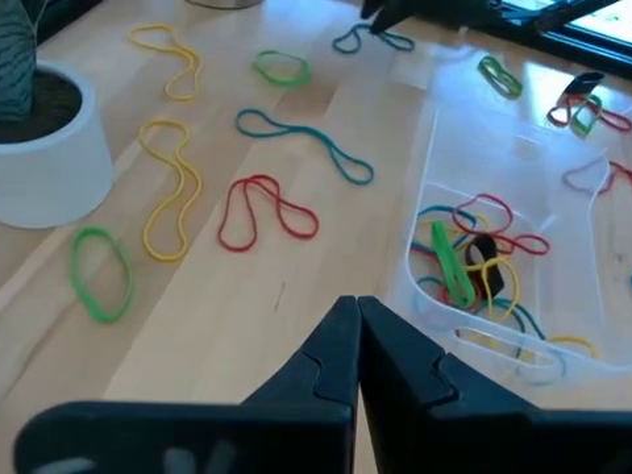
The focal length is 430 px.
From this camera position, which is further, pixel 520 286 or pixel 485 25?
pixel 485 25

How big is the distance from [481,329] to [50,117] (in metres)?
0.289

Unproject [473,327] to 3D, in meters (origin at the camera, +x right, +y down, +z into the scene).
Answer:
(0.085, 0.049, 0.233)

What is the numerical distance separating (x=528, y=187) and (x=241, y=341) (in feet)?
1.043

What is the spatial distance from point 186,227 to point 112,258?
5.6 centimetres

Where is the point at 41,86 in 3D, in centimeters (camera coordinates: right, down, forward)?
(-18.4, -10.1, 27.9)

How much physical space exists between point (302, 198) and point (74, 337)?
0.195m

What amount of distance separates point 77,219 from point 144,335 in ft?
0.351

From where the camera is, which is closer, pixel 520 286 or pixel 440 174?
pixel 520 286

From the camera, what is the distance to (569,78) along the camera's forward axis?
57.4 centimetres

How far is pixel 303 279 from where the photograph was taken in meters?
0.311

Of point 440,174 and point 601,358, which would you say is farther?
point 440,174

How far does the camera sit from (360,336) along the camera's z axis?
0.082m

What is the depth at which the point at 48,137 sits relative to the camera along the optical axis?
0.250 meters

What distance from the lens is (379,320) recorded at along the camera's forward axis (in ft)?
0.292

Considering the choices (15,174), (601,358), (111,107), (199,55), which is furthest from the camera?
(199,55)

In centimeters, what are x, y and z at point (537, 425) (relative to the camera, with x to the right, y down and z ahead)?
(1.8, 1.5, 3.4)

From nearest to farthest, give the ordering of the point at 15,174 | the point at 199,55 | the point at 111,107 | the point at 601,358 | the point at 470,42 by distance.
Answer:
the point at 15,174
the point at 601,358
the point at 111,107
the point at 199,55
the point at 470,42

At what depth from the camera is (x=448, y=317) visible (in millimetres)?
233

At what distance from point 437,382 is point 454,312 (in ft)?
0.566

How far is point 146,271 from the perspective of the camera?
0.291m

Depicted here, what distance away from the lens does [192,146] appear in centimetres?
37.0

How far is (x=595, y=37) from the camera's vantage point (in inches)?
24.24
